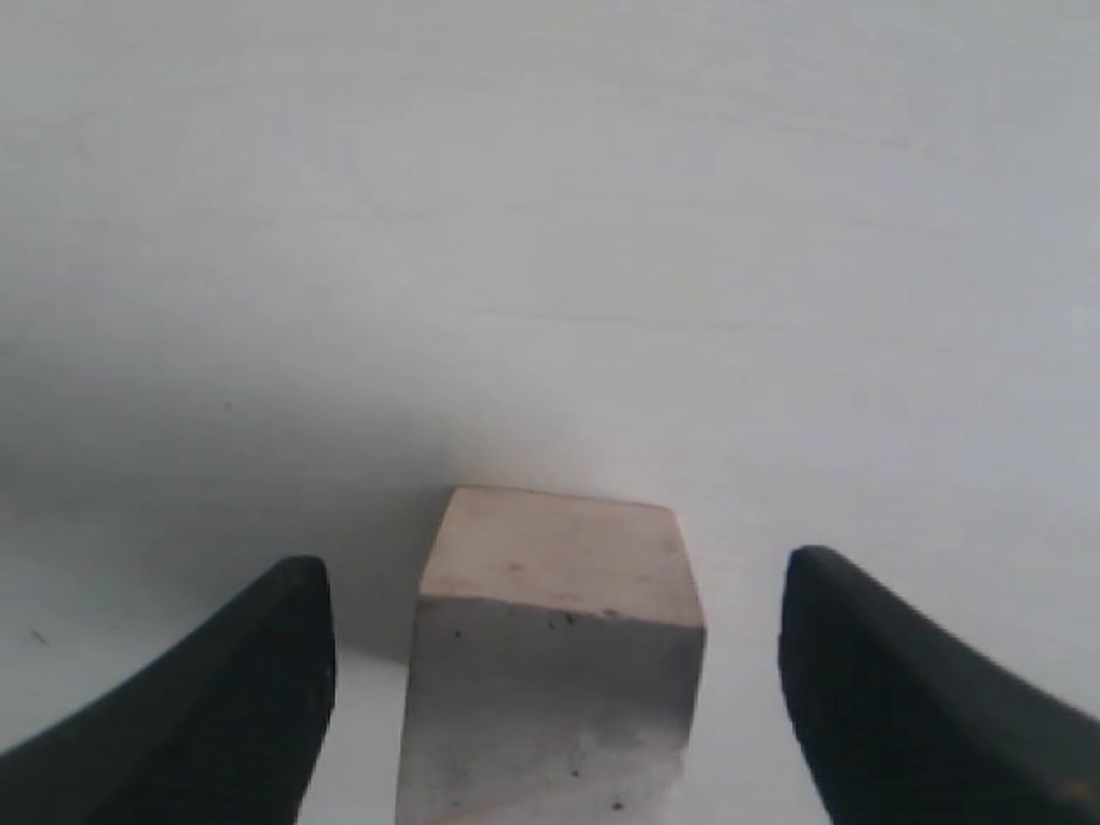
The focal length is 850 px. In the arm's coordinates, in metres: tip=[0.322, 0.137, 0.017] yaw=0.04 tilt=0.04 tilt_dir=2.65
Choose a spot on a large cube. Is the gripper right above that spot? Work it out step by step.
Large cube: pixel (556, 666)
Spot straight below the gripper: (558, 618)
Offset right in the image ≈ 0.000 m
Offset up in the image ≈ -0.003 m
Image right, in the arm's axes = (cos(yaw), sin(yaw)) = (cos(0.04), sin(0.04)) = (0.999, 0.040)
Image up, in the arm's axes = (-sin(yaw), cos(yaw)) = (-0.040, 0.999)
Move = offset right × image right + offset up × image up = 0.000 × (0.999, 0.040) + (-0.003) × (-0.040, 0.999) = (0.000, -0.003) m
Goal = tip + move = (0.322, 0.137) + (0.000, -0.003) = (0.322, 0.134) m
Length of the move = √(0.000² + (-0.003)²) = 0.003 m
Lined up (within 0.02 m)? 0.003 < 0.02, so yes
